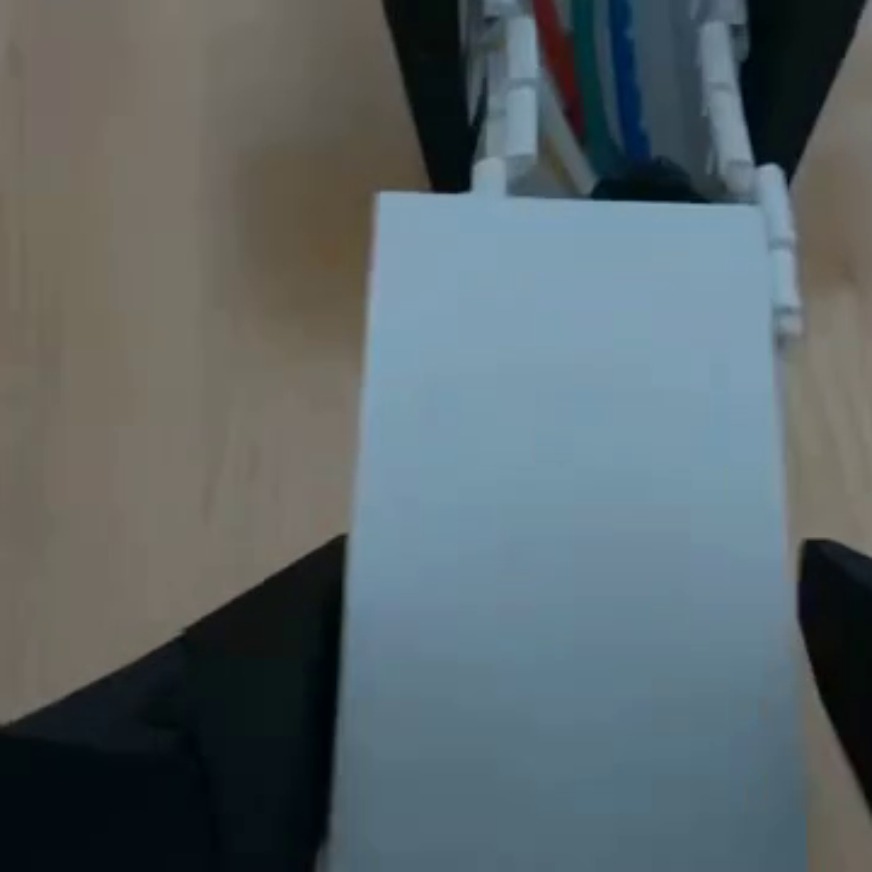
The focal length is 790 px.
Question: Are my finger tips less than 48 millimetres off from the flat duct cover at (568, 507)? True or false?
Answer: True

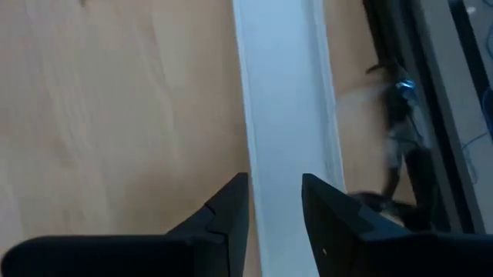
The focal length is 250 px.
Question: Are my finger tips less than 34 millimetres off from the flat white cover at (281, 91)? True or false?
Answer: False

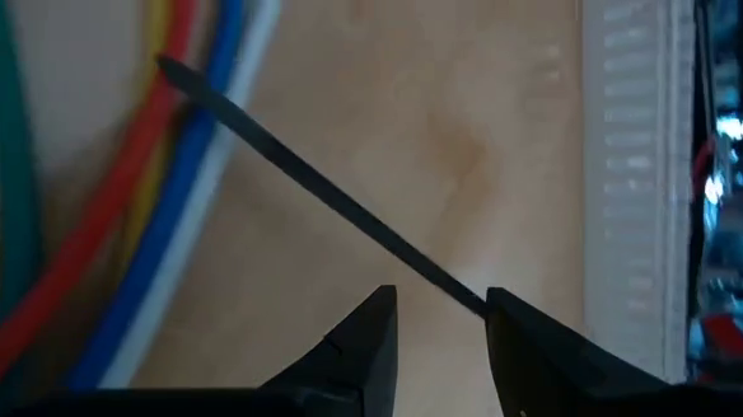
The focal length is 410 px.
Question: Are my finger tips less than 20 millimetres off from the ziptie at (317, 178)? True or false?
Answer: False

